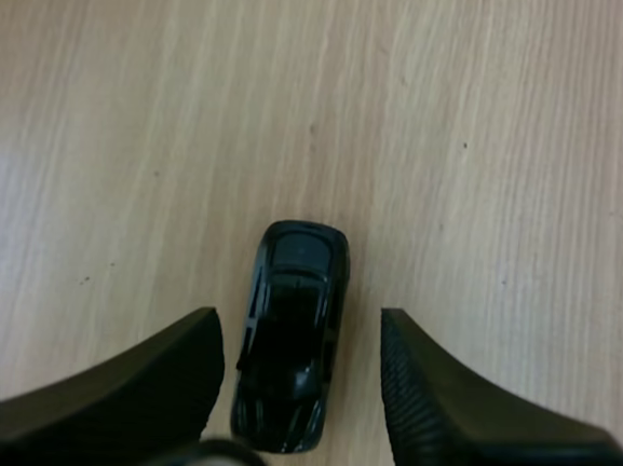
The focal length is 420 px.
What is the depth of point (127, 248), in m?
0.133
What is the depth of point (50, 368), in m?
0.129
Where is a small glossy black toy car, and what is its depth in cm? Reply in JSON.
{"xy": [303, 261], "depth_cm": 11.6}
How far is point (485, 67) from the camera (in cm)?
14.5
